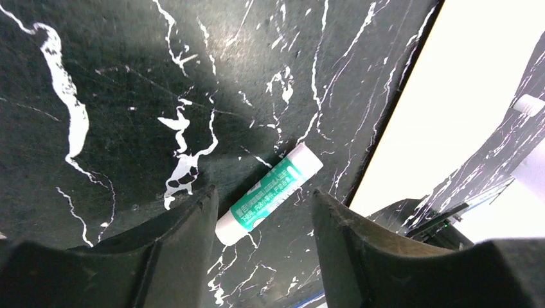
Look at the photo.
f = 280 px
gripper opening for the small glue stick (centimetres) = 2
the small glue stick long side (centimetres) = 8
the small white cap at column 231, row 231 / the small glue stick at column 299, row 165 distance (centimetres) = 6
